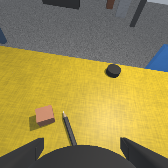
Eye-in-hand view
Q: Give me the range from the camera to the pencil near x=69, y=130. A rough figure will do.
A: around 8 inches
Q: Give me the range from the camera to the block near x=44, y=115. A rough figure will do.
A: around 8 inches
Q: Give me the range from the camera to the spot at x=16, y=140. A rough figure will do.
A: around 8 inches
